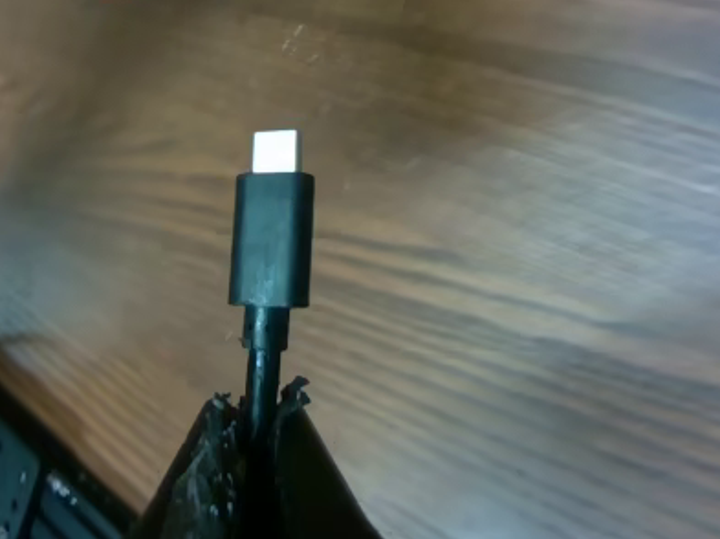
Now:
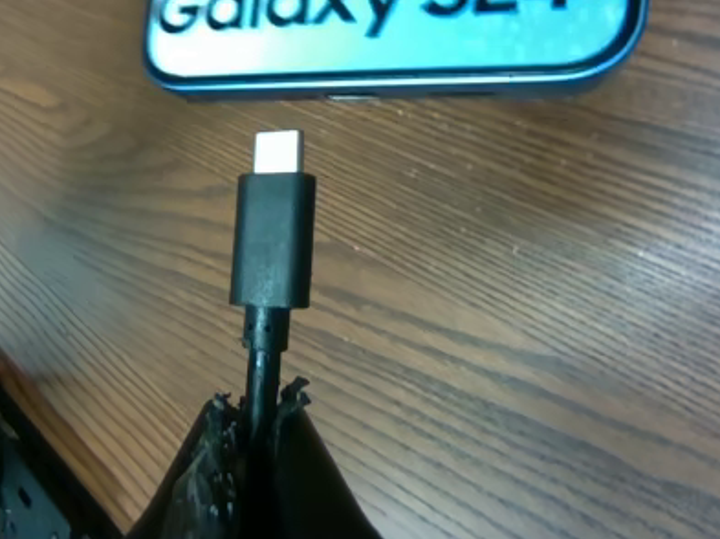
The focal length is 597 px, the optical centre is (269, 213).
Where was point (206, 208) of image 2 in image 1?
[153, 162]
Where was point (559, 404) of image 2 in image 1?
[455, 288]
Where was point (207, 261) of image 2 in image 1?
[161, 211]
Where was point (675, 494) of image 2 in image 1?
[547, 347]
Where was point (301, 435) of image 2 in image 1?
on the gripper
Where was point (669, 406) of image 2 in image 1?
[540, 276]
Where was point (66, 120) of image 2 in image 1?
[17, 97]
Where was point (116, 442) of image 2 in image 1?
[80, 386]
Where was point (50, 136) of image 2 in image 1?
[2, 114]
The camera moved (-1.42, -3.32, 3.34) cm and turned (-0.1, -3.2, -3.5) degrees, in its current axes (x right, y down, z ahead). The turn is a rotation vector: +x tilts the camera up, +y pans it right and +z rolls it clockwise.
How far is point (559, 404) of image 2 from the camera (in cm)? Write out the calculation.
Match in image 1: (455, 288)
Lens distortion: small
Without the rotation = (455, 288) rotated by (0.1, 3.2, 3.5) degrees = (487, 301)
Disparity in y = 301 - 404 = -103 px
Pixels from centre = 301 - 213 = 88 px
Depth = (focal length × move down - pixels from centre × move ahead) / disparity = (597 × (-3.32) - 88 × 3.34) / (-103) = (-1982.04 - 293.92) / (-103) = -2275.96 / (-103) = 22.1 cm
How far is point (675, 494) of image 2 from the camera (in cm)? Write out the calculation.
Match in image 1: (547, 347)
Lens distortion: small
Without the rotation = (547, 347) rotated by (0.1, 3.2, 3.5) degrees = (580, 368)
Disparity in y = 368 - 494 = -126 px
Pixels from centre = 368 - 213 = 155 px
Depth = (focal length × move down - pixels from centre × move ahead) / disparity = (597 × (-3.32) - 155 × 3.34) / (-126) = (-1982.04 - 517.7) / (-126) = -2499.74 / (-126) = 19.8 cm
